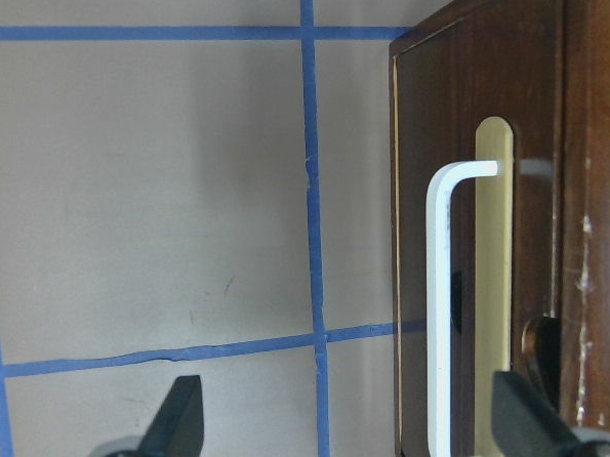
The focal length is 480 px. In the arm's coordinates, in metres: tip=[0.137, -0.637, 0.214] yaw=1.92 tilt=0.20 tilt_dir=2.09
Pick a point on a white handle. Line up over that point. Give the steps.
White handle: pixel (449, 175)
Where the gripper would land: (271, 265)
Gap right in the picture ≈ 0.067 m
Gap up in the picture ≈ 0.068 m
Picture right, in the arm's axes = (cos(yaw), sin(yaw)) = (cos(1.92), sin(1.92)) = (-0.342, 0.940)
Picture up, in the arm's axes = (-sin(yaw), cos(yaw)) = (-0.940, -0.342)
Move = gap right × picture right + gap up × picture up = 0.067 × (-0.342, 0.940) + 0.068 × (-0.940, -0.342) = (-0.087, 0.040) m
New position = tip + move = (0.137, -0.637) + (-0.087, 0.040) = (0.050, -0.597) m
Length of the move = √((-0.087)² + 0.040²) = 0.096 m
Lined up before moving (within 0.02 m)? 0.096 ≥ 0.02, so no
